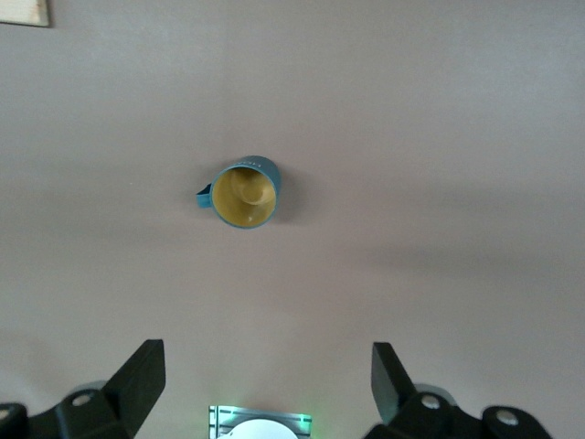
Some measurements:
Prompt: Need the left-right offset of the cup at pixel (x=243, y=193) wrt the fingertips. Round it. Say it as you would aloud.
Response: left by six centimetres

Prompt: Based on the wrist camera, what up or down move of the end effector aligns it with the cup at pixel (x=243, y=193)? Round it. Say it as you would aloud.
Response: up by six centimetres

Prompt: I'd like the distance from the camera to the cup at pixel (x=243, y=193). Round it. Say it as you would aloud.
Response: fifty-three centimetres

